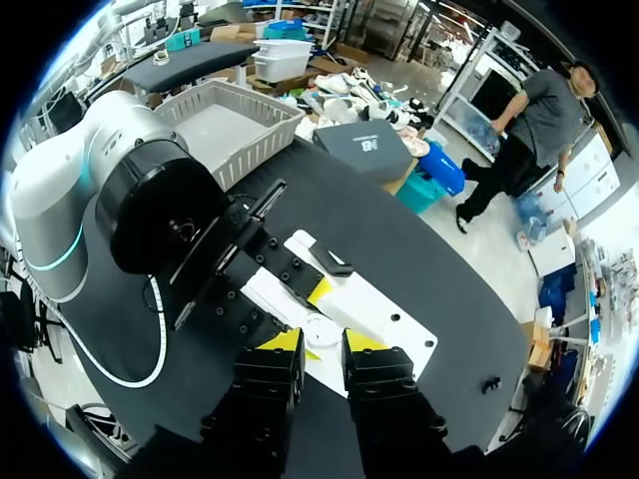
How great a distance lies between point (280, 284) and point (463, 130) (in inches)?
124.25

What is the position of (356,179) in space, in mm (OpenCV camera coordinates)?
(66, -143, 401)

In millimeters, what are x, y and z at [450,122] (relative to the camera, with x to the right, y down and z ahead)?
(1715, -1740, 2077)

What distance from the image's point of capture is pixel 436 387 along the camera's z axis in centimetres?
27.0

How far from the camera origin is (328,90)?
0.945 metres

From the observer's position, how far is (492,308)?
1.156 feet

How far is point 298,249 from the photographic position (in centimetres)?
31.1

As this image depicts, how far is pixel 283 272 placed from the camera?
13.4cm

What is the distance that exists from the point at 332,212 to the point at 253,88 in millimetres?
1602

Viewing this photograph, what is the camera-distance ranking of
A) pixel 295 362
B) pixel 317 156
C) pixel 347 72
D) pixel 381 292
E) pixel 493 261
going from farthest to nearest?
pixel 347 72 → pixel 493 261 → pixel 317 156 → pixel 381 292 → pixel 295 362

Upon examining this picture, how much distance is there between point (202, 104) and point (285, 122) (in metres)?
0.331

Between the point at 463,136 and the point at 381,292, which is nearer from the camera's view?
the point at 381,292

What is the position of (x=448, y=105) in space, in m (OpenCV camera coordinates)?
(1.615, -1.885, 1.883)

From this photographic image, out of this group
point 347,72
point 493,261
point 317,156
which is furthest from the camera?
point 347,72

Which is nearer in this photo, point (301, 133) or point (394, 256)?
point (394, 256)

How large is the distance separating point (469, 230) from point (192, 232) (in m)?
1.959

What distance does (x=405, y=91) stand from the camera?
240.4 cm

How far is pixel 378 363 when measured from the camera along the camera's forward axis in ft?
0.254

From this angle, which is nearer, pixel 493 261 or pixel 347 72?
pixel 493 261

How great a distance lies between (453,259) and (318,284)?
0.364 m

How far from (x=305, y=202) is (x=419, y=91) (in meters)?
3.826

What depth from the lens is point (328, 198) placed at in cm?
36.9

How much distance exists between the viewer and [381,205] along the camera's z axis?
1.271 feet
